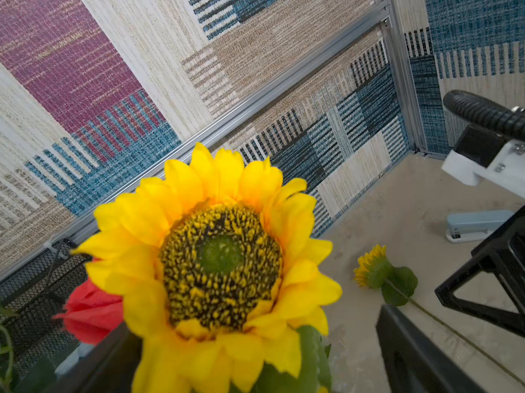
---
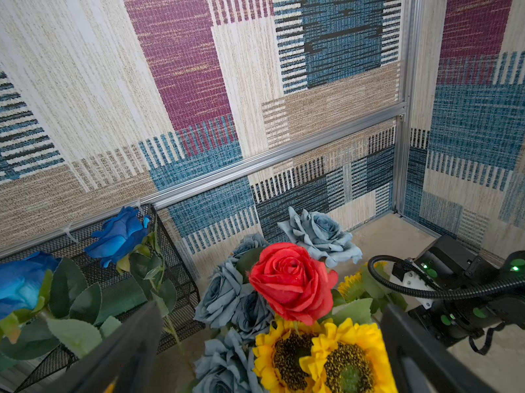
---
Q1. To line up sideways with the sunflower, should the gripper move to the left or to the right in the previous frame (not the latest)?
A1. Right.

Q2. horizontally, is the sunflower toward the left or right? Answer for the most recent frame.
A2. Right.

